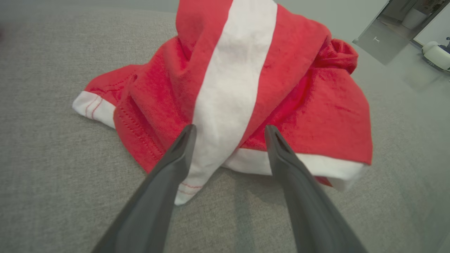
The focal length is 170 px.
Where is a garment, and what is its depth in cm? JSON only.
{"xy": [252, 69], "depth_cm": 11.6}
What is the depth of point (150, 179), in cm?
6.8
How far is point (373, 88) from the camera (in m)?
0.315
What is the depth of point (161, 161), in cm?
7.6
